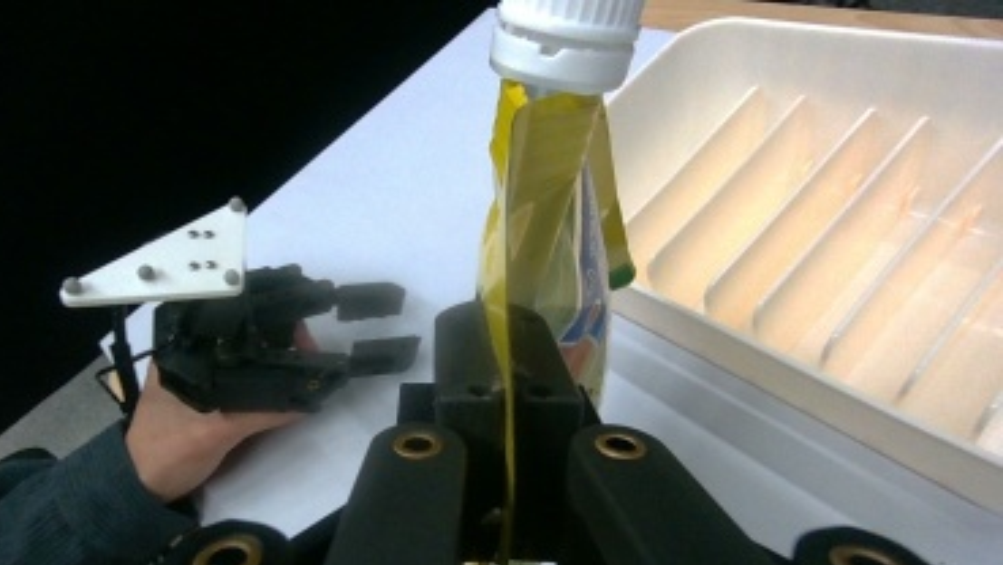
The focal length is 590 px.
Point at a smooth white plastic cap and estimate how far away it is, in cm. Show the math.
Position in the image: (566, 42)
Edge pixels: (490, 47), (634, 47)
Span in pixels = 634 - 490 = 144 px
Actual span ≈ 2.0 cm
Depth = focal length · actual span / span in pixels = 590 · 2.0 / 144 = 8.2 cm
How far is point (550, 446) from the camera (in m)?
0.081
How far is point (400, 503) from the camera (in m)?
0.062
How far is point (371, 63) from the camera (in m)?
1.264
